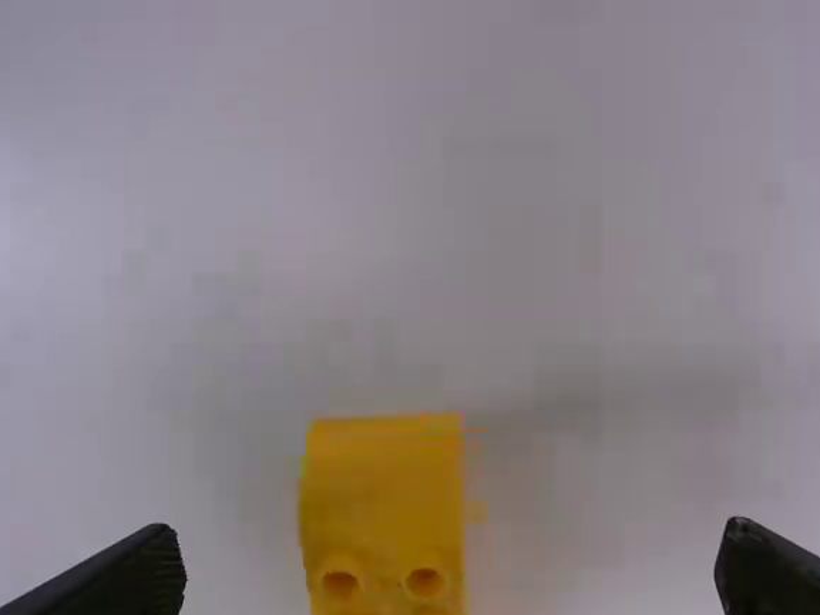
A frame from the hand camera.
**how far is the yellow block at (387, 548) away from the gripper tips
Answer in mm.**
Roughly 12 mm.

